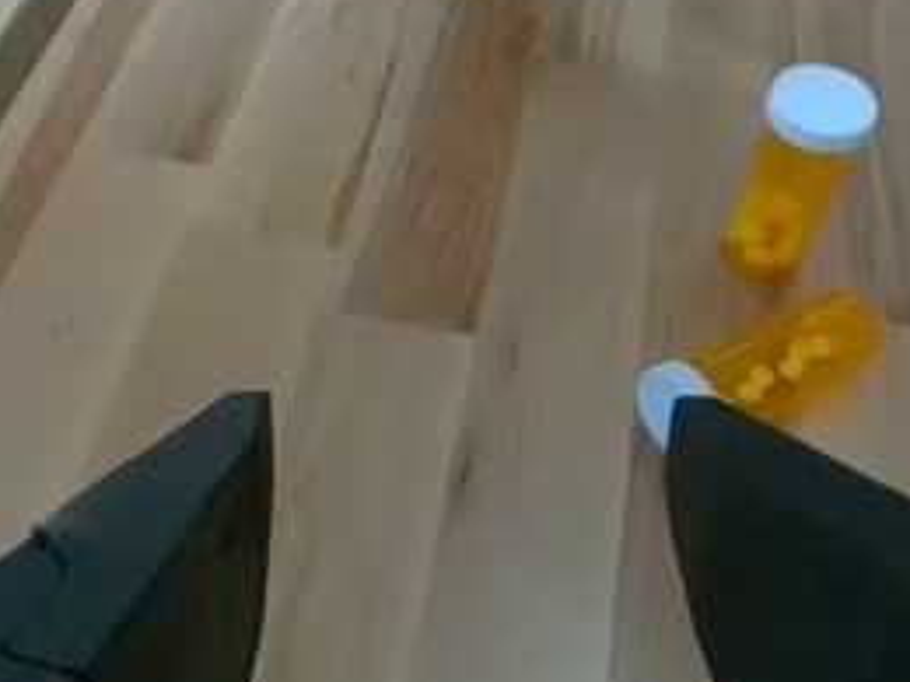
- The orange bottle @ (x=820, y=106) never gets reached by a sideways scan starting at the image centre if the scan goes which way, right or left?
[A] right
[B] left
- B
- If only the left half of the picture were blacked out, would the orange bottle @ (x=820, y=106) be mostly blacked out too?
[A] yes
[B] no
- B
